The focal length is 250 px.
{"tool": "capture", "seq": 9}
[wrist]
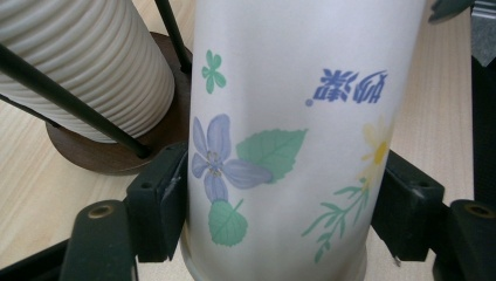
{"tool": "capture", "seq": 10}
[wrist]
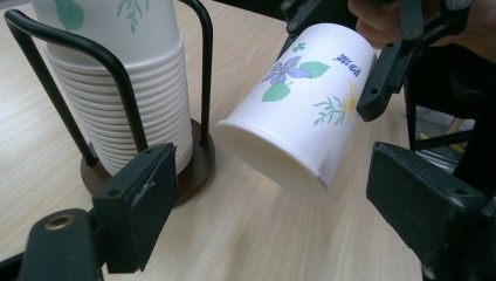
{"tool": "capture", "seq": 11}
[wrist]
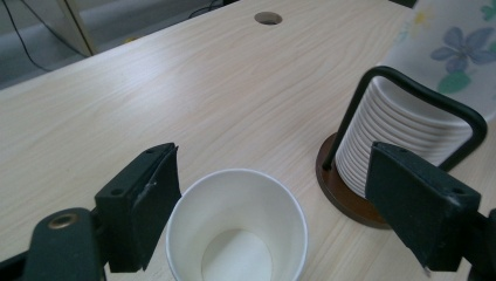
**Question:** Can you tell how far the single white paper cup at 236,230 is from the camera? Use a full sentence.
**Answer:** The depth of the single white paper cup at 236,230 is 209 mm.

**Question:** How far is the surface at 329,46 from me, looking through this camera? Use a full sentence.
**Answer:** The z-distance from the camera to the surface at 329,46 is 395 mm.

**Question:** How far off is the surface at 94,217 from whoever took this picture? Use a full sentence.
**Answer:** The range from the camera to the surface at 94,217 is 65 mm.

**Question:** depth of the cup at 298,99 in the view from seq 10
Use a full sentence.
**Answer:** The distance between the lens and the cup at 298,99 in the view from seq 10 is 115 mm.

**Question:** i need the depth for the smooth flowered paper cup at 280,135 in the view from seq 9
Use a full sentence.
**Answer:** Relative to the camera, the smooth flowered paper cup at 280,135 in the view from seq 9 sits at a depth of 48 mm.

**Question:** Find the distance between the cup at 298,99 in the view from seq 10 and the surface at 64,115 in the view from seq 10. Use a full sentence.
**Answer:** A string stretched from the cup at 298,99 in the view from seq 10 to the surface at 64,115 in the view from seq 10 would measure 151 mm.

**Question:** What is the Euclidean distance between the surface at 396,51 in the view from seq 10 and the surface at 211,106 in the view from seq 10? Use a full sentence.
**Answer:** The surface at 211,106 in the view from seq 10 lies at a distance from the surface at 396,51 in the view from seq 10 of about 199 mm.

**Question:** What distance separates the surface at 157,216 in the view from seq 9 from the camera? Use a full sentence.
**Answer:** The distance between the camera and the surface at 157,216 in the view from seq 9 comes out to 61 mm.

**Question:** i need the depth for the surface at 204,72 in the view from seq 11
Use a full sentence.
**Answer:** Relative to the camera, the surface at 204,72 in the view from seq 11 sits at a depth of 338 mm.

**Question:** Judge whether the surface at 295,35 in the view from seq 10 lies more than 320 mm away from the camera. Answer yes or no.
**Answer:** No.

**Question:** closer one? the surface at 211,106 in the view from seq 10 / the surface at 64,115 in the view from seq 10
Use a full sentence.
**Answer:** In the comparison between the surface at 211,106 in the view from seq 10 and the surface at 64,115 in the view from seq 10, the closer to the camera is the surface at 64,115 in the view from seq 10.

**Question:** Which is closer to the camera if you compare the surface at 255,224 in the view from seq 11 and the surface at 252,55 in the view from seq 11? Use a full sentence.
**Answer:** Depth-wise, of the surface at 255,224 in the view from seq 11 and the surface at 252,55 in the view from seq 11, the nearer is the surface at 255,224 in the view from seq 11.

